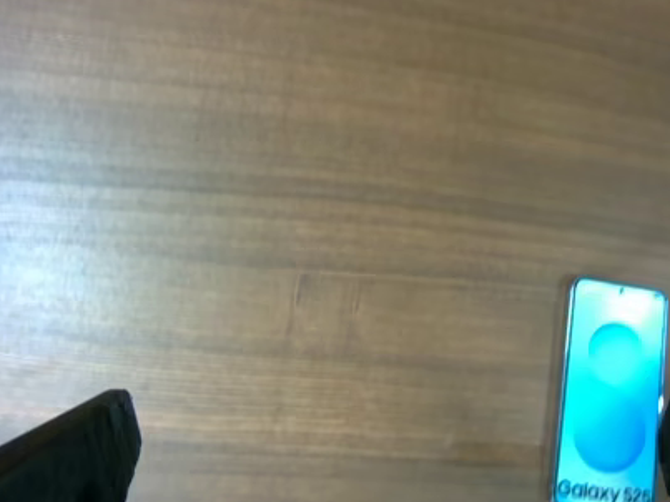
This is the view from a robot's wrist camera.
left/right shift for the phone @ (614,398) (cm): right 13.8
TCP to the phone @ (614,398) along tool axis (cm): 19.5
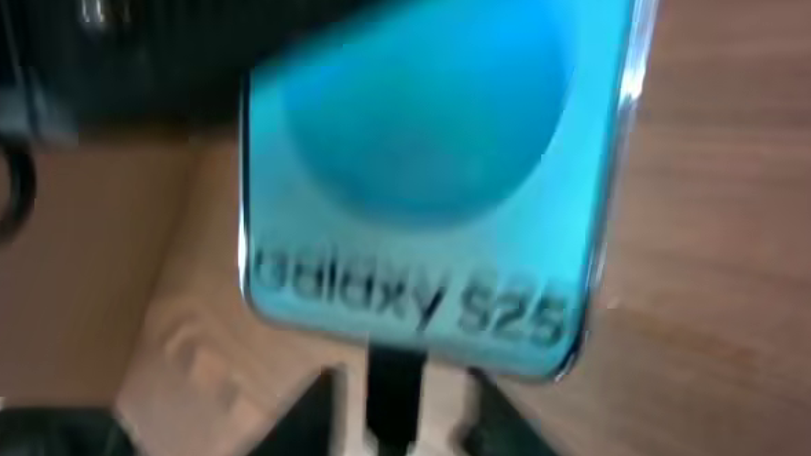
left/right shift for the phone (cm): right 0.6
